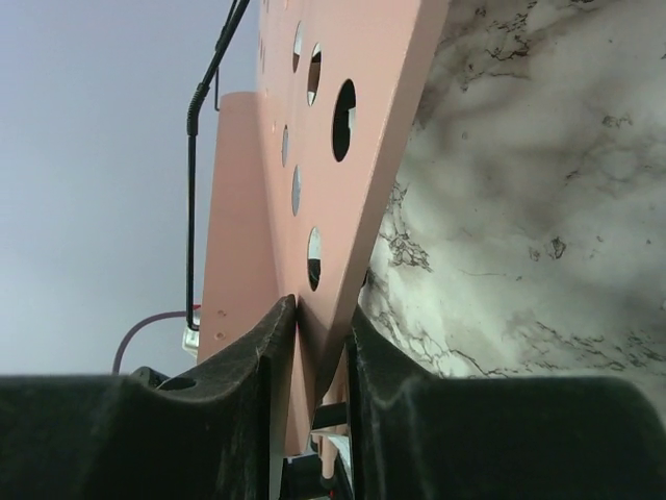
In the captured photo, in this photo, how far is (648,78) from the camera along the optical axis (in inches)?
4.01

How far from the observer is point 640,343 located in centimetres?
11.0

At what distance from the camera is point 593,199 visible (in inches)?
4.79

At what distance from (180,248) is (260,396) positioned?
745mm

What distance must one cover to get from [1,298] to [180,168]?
1.332 ft

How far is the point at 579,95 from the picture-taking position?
0.404 ft

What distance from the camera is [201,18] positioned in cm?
68.5

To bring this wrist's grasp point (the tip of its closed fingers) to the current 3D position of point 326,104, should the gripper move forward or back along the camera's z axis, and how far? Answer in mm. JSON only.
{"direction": "back", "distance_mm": 32}

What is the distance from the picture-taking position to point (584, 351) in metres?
0.13

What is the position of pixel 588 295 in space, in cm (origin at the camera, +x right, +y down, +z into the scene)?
(7.9, 1.3, 12.6)

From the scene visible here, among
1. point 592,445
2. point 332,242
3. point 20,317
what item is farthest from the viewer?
point 20,317

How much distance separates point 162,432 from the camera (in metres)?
0.05

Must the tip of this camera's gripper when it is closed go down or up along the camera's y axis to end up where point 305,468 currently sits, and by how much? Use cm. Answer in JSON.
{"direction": "down", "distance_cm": 29.9}

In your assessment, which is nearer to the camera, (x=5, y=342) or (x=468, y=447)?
(x=468, y=447)

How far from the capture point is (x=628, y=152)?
0.358 ft

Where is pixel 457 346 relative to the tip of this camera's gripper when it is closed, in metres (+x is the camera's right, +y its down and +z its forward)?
(0.069, 0.029, 0.065)

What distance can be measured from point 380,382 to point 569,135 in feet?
0.34

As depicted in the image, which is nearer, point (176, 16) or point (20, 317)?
point (176, 16)

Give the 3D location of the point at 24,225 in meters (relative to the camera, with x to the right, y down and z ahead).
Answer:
(-0.552, -0.049, 0.713)

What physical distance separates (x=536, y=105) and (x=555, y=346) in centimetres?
8.5

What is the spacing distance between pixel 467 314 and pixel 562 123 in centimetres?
10.0

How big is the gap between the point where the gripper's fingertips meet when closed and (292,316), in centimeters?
1.1

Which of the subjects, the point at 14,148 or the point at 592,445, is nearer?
the point at 592,445

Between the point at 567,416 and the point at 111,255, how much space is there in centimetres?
85.0

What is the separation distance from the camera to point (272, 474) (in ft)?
0.36

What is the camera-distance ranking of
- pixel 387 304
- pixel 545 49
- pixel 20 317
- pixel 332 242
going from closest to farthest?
pixel 332 242 → pixel 545 49 → pixel 387 304 → pixel 20 317

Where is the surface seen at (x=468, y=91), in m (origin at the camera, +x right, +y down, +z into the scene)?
(0.060, -0.073, 0.182)
